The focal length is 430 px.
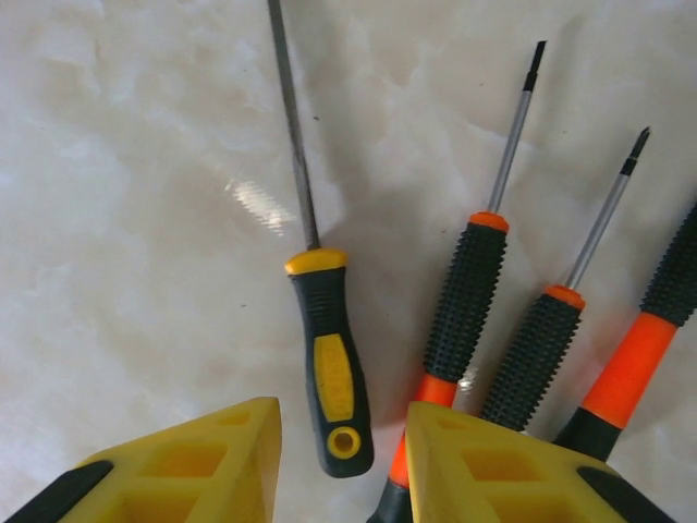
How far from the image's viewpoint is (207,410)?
124mm

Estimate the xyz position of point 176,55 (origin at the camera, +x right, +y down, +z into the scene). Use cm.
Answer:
(-4.6, -5.9, 11.9)

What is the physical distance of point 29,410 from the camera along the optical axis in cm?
12.3

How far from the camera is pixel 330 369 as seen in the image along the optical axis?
11.0cm

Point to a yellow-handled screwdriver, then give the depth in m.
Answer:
(329,376), 0.110 m

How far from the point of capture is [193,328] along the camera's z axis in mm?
123

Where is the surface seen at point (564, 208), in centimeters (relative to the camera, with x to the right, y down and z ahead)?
(6.5, -1.6, 12.4)

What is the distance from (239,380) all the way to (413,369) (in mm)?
51

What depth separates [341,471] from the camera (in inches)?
4.38

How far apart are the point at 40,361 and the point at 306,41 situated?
119 millimetres

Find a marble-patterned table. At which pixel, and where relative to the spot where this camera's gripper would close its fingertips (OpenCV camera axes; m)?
[132,163], offset (-0.060, -0.063, 0.027)

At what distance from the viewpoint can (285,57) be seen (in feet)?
0.393

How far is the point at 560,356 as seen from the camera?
0.376 feet

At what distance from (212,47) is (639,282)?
0.141 m

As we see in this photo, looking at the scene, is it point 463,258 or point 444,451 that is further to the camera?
point 463,258

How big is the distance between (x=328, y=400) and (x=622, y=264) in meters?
0.094

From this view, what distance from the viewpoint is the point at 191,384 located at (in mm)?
124

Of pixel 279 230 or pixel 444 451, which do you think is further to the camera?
pixel 279 230
